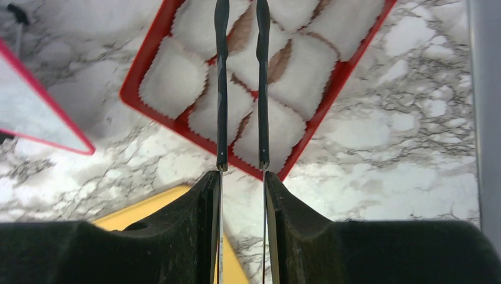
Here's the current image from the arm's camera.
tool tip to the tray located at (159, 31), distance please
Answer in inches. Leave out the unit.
8.2

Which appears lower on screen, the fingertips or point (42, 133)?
the fingertips

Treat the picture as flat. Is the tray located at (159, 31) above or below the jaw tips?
above

